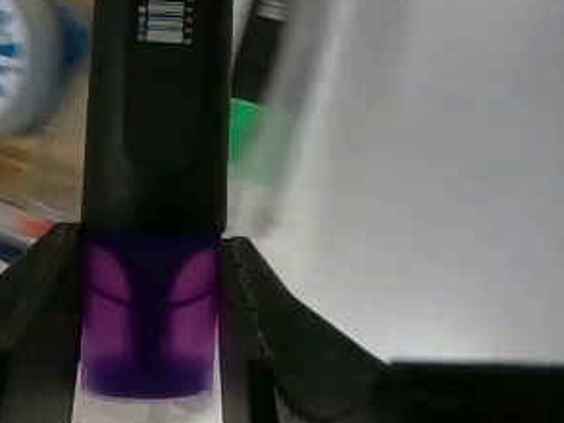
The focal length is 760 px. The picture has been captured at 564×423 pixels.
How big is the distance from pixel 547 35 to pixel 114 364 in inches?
8.57

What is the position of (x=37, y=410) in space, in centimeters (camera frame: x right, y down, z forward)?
(-2.6, 2.1, 7.9)

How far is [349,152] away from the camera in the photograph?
12.20 inches

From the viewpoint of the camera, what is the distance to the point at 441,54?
0.298 metres

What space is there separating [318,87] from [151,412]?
16.1 centimetres

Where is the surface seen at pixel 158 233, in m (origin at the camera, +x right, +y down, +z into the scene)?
(-0.022, 0.004, 0.133)

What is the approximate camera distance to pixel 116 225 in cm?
13.2

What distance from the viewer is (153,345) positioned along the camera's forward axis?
0.135 metres

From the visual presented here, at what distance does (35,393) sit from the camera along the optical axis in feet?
0.255

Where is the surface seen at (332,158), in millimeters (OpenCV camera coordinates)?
(19, -22, 312)

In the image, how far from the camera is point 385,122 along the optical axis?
0.305m

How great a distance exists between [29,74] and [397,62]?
143mm

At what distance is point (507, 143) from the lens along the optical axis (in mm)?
291

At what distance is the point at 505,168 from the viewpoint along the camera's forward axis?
292 millimetres

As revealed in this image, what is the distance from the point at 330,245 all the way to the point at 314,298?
23 mm

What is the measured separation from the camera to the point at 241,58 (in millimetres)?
302

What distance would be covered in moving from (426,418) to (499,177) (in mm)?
269
